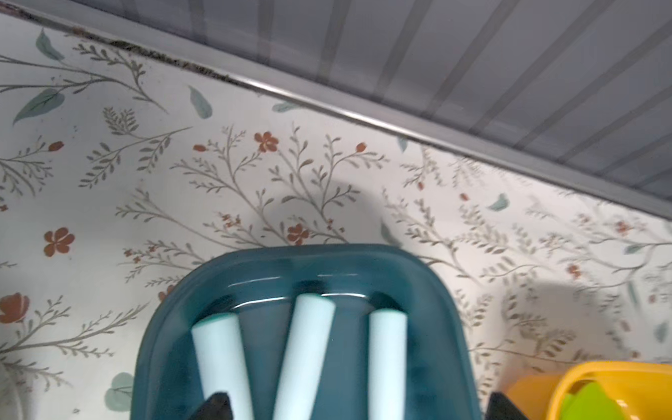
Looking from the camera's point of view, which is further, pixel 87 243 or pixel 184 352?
pixel 87 243

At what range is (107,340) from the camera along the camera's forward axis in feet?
0.672

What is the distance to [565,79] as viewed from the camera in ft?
0.921

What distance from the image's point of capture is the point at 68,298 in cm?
20.7

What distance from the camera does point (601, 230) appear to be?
1.074 feet

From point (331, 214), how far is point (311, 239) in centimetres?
2.6

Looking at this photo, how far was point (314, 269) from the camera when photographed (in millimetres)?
209

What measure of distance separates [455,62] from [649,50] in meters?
0.141

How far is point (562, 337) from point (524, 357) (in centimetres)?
4.5

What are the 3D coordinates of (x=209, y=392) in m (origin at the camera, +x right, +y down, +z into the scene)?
(-0.068, 0.093, 0.186)

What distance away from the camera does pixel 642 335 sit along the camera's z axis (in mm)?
296

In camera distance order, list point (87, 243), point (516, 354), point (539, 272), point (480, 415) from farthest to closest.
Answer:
1. point (539, 272)
2. point (516, 354)
3. point (87, 243)
4. point (480, 415)

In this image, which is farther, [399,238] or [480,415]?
[399,238]

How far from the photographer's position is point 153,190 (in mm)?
240

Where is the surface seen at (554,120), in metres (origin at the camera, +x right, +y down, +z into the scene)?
(0.216, -0.083, 0.322)

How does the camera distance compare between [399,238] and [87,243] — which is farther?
[399,238]

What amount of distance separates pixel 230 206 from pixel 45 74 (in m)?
0.153

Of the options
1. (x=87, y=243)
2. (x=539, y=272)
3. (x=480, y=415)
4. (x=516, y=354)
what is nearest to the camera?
(x=480, y=415)

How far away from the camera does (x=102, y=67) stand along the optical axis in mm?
262

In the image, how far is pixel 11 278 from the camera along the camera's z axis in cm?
20.5

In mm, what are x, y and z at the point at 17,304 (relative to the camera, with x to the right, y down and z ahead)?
(-180, 50, 201)

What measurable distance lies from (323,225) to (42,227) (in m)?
0.175

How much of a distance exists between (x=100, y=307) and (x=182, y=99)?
148 mm
